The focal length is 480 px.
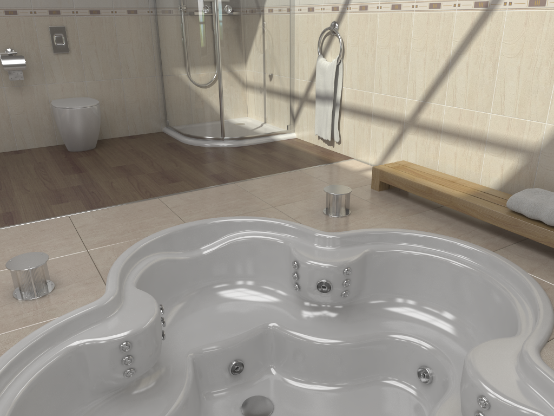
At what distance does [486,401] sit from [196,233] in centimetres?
152

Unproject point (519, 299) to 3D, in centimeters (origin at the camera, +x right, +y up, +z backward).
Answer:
(95, -36, -188)

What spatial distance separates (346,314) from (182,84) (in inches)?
97.4

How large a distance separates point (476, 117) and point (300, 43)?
69.0 inches

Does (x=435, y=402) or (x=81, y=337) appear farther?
(x=435, y=402)

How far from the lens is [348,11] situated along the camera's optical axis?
3.32 m

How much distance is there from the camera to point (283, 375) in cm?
233

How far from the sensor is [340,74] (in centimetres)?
350

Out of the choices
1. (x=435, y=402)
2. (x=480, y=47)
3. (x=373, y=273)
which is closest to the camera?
(x=435, y=402)

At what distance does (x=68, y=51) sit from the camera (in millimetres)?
3865

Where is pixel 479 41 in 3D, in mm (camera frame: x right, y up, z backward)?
(1059, 869, -2507)

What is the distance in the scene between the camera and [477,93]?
2.58 metres

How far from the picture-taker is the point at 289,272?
95.1 inches

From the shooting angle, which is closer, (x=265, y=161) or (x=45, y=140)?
(x=265, y=161)

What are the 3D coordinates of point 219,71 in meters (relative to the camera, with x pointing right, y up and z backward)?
(-0.45, 1.06, -3.74)

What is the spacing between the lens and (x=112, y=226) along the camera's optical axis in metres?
2.46

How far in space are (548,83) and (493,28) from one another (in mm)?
406

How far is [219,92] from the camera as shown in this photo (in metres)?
3.80

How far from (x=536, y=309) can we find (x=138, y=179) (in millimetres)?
2405

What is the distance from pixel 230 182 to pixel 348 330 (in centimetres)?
127

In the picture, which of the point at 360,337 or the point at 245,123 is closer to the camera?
the point at 360,337

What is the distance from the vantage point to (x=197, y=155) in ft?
12.2

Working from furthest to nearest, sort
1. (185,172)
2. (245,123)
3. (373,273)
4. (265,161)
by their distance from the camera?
(245,123)
(265,161)
(185,172)
(373,273)
